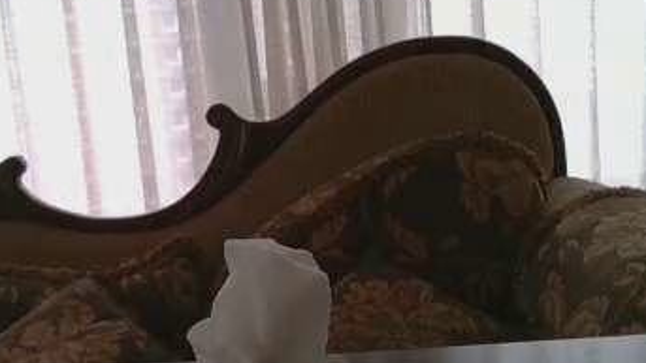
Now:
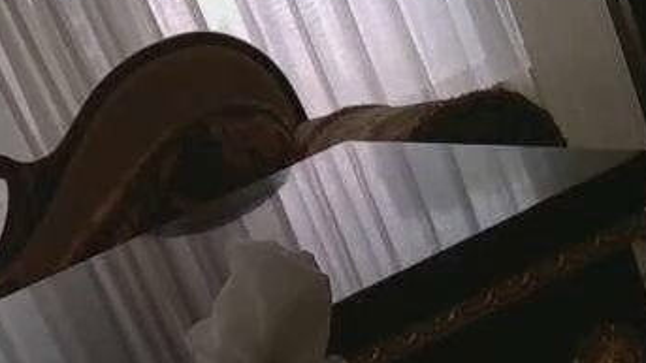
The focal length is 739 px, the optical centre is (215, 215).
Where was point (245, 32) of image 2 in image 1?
[529, 53]
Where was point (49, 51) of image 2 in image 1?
[307, 6]
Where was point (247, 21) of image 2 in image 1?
[531, 37]
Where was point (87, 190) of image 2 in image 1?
[298, 173]
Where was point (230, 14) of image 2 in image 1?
[518, 26]
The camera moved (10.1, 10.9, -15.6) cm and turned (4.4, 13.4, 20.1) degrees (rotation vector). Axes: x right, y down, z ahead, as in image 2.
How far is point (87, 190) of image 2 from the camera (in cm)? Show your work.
In image 1: (298, 173)
Lens distortion: small
Without the rotation = (298, 173) rotated by (-4.4, -13.4, -20.1) degrees = (118, 233)
Parallax in y = 233 − 190 = 43 px
Pixels from centre = 233 − 215 = 18 px
Depth = (focal length × move down − pixels from centre × move ahead) / parallax = (739 × 10.9 − 18 × (-15.6)) / 43 = (8055.1 − (-280.8)) / 43 = 8335.9 / 43 = 193.9 cm
